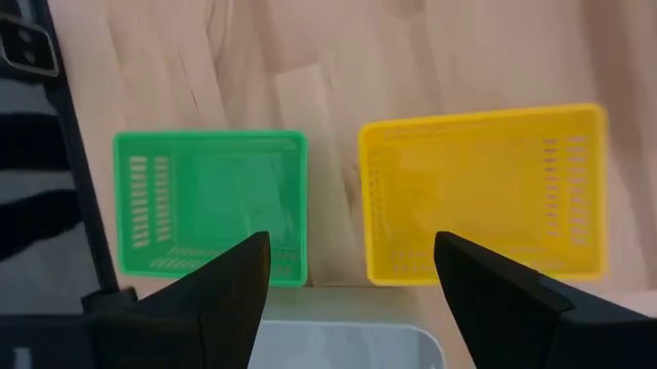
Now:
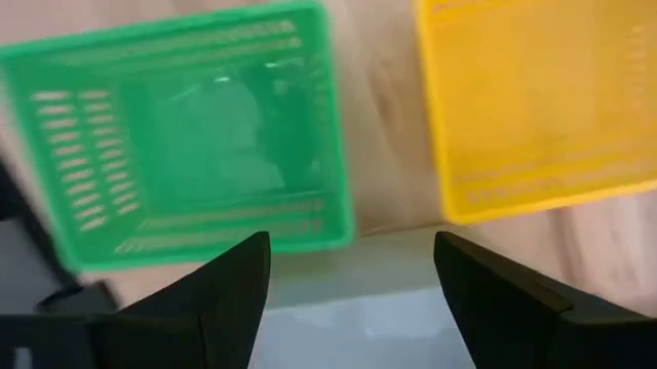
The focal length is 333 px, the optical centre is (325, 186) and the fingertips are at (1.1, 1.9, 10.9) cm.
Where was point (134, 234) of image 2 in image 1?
[165, 255]
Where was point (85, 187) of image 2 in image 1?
[142, 219]
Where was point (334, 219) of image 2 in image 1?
[297, 268]
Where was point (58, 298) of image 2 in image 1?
[95, 296]
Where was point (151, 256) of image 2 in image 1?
[173, 272]
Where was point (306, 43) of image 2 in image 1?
[296, 151]
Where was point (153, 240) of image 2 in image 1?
[177, 262]
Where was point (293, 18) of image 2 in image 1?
[289, 139]
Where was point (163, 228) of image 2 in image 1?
[184, 255]
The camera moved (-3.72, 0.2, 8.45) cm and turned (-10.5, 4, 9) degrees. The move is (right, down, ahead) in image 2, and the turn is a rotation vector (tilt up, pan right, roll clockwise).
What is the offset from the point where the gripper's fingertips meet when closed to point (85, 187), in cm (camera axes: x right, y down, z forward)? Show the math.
Match in image 1: (142, 219)
Lens distortion: small
Corrected for the turn = (142, 219) rotated by (10.5, -4, -9) degrees = (115, 189)
Disparity in x = 115 - 85 = 30 px
Pixels from centre = 115 - 325 = -210 px
Depth = (focal length · move right - pixels from centre · move ahead) / disparity = (333 · (-3.72) - (-210) · 8.45) / 30 = (-1238.76 - (-1774.5)) / 30 = 535.74 / 30 = 17.9 cm
Right of the camera ≈ -13.0 cm
Down from the camera ≈ 0.0 cm
From the fingertips = (right, down, depth) - fingertips = (-13.0, 0.0, 17.9) - (1.1, 1.9, 10.9) = (-14.1, -1.9, 7.0) cm
Would closing now pinch that exact spot? no
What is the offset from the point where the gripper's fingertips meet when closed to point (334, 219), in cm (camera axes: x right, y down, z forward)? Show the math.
Match in image 1: (297, 268)
Lens distortion: small
Corrected for the turn = (297, 268) rotated by (10.5, -4, -9) degrees = (283, 211)
Disparity in x = 283 - 334 = -51 px
Pixels from centre = 283 - 325 = -42 px
Depth = (focal length · move right - pixels from centre · move ahead) / disparity = (333 · (-3.72) - (-42) · 8.45) / (-51) = (-1238.76 - (-354.9)) / (-51) = -883.86 / (-51) = 17.3 cm
Right of the camera = (x - centre x) · depth / focal length = (334 - 325) · 17.3 / 333 = 0.5 cm
Down from the camera = (y - centre y) · depth / focal length = (219 - 186) · 17.3 / 333 = 1.7 cm
From the fingertips = (right, down, depth) - fingertips = (0.5, 1.7, 17.3) - (1.1, 1.9, 10.9) = (-0.6, -0.2, 6.4) cm
Would closing now pinch that exact spot? no
